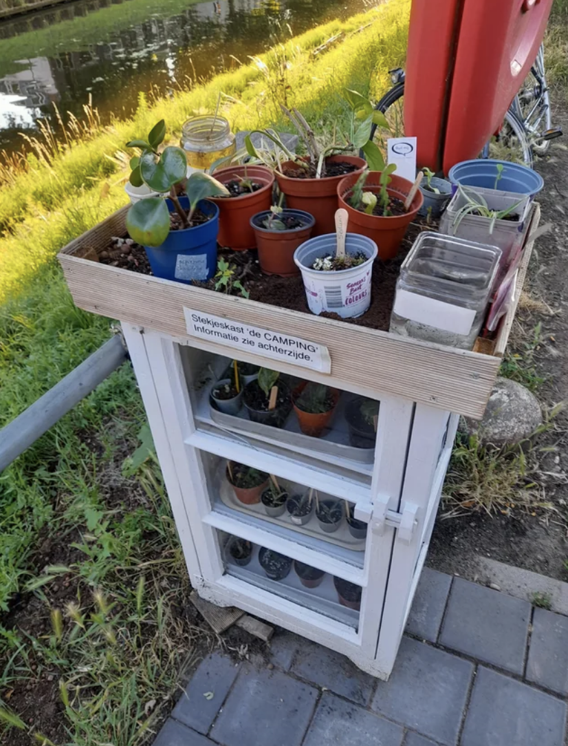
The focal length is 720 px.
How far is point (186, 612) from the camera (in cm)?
141.5
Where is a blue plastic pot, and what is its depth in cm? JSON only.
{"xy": [489, 176], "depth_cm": 102.0}
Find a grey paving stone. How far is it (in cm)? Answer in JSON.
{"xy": [487, 625], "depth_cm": 136.0}
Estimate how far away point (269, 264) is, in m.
0.960
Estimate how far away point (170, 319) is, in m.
0.938
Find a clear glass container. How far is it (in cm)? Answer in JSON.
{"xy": [444, 290], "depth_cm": 79.6}
